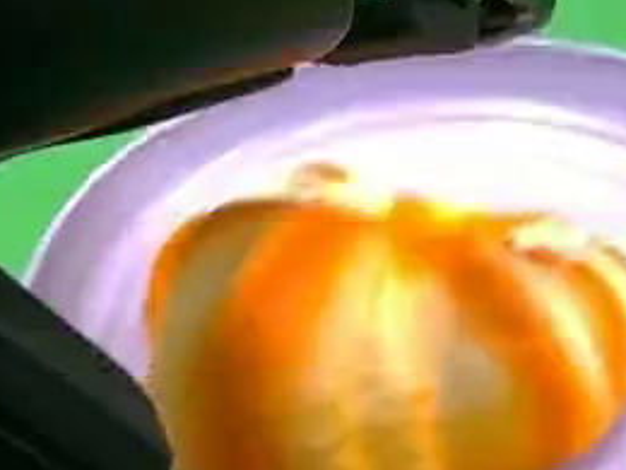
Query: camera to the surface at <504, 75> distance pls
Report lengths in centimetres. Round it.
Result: 30 cm.
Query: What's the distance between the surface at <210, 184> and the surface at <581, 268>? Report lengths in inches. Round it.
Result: 5 in.
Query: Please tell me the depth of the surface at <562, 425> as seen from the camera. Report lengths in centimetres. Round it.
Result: 18 cm.
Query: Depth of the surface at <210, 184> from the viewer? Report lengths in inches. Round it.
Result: 11 in.
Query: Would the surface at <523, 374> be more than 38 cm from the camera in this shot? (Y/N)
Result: N.
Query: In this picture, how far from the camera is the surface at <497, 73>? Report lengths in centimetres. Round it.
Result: 30 cm.
